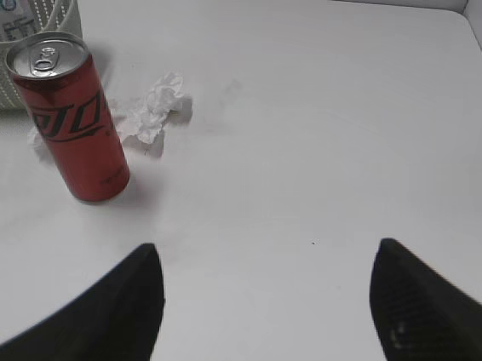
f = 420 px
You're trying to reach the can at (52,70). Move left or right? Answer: left
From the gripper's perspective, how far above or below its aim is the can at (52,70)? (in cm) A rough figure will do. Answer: up: 3
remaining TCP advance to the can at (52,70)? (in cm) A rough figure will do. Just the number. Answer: 19
